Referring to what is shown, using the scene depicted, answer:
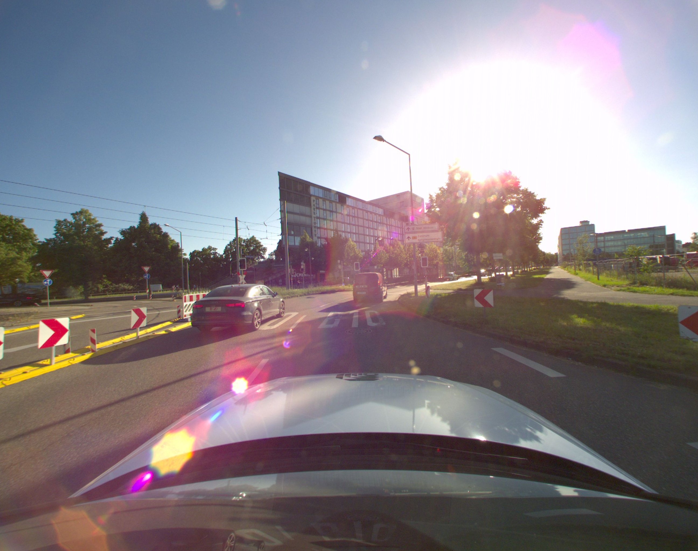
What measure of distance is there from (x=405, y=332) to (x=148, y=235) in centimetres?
4504

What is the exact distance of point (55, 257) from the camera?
34.4m

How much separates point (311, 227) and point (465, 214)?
57754mm

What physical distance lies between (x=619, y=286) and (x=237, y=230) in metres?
33.3

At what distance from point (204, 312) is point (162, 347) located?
1.18 metres

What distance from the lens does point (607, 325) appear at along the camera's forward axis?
6243mm

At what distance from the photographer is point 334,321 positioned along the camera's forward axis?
911cm

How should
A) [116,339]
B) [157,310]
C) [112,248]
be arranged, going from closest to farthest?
[116,339]
[157,310]
[112,248]

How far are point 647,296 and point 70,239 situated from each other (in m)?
59.1

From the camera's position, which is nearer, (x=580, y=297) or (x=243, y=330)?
(x=243, y=330)

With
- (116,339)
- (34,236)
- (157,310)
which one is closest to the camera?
(116,339)

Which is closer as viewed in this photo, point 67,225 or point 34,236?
point 67,225

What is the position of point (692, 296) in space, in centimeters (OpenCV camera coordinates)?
(1434, 95, 1107)

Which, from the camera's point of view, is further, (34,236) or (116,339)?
(34,236)

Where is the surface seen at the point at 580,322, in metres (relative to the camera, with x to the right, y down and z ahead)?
(5.84, 1.24, 6.72)

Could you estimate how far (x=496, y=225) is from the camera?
69.5 feet

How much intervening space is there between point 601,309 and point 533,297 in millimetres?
4190

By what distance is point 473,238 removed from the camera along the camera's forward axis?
78.1 feet

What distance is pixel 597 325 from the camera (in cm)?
640

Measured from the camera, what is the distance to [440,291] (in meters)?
21.9

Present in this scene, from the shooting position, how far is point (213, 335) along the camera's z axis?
7.36m

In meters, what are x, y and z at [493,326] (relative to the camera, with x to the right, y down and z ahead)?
(3.53, 1.31, 6.59)

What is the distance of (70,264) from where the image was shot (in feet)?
117
